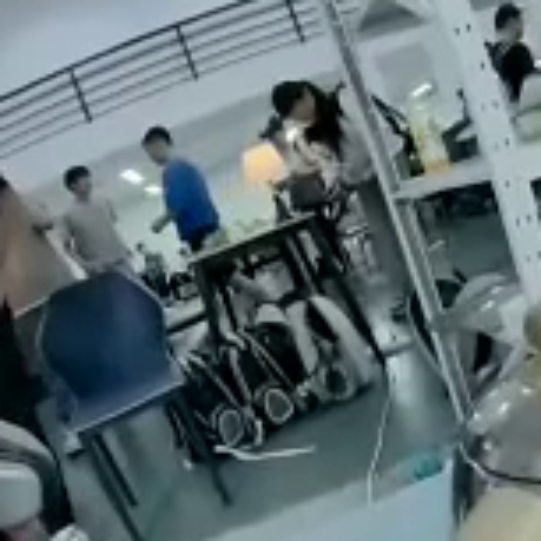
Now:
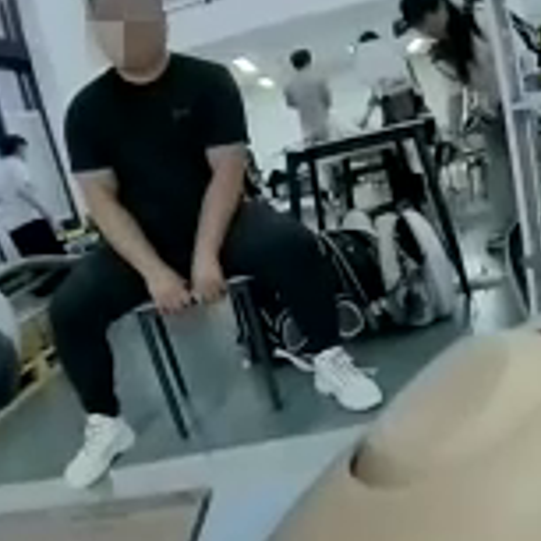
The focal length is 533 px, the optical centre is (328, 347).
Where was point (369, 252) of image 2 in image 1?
[286, 341]
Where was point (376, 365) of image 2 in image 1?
[313, 443]
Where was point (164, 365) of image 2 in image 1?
[110, 479]
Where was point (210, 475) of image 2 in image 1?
out of view
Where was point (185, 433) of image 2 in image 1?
out of view
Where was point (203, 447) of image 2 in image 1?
out of view
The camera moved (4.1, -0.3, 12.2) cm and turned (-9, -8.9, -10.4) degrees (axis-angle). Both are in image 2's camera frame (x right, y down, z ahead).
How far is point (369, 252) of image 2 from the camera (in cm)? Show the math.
Match in image 1: (286, 341)
Lens distortion: small
With the camera's turn undone = (286, 341) rotated by (9, 8.9, 10.4) degrees = (378, 257)
Parallax in x = 378 − 369 = 9 px, too small to triangulate
Depth by eye ≈ 197.5 cm
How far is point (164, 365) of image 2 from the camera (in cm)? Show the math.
Match in image 1: (110, 479)
Lens distortion: too large to triangulate
Depth by eye ≈ 170.9 cm
